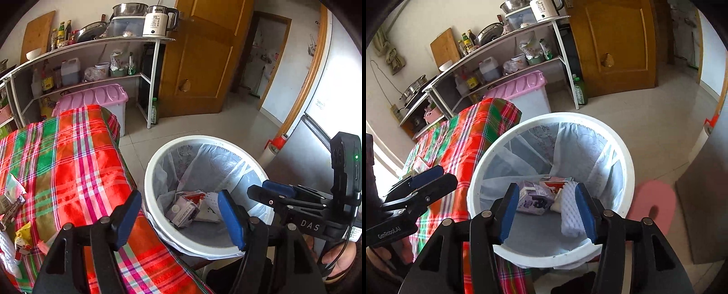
- further back: the counter located at (74, 163) or the pink-lidded storage box located at (95, 99): pink-lidded storage box
- the spot at (293, 177) distance from viewpoint (cm): 50.4
- the spot at (120, 221) distance from lens (cm): 7.3
- distance from camera to the spot at (234, 79) (cm): 227.0
- viewer distance to the spot at (157, 112) (cm): 108.1
- camera range gap the spot at (285, 138) over the spot at (170, 263) (cm): 70.1
- range to the spot at (209, 254) (cm): 13.6
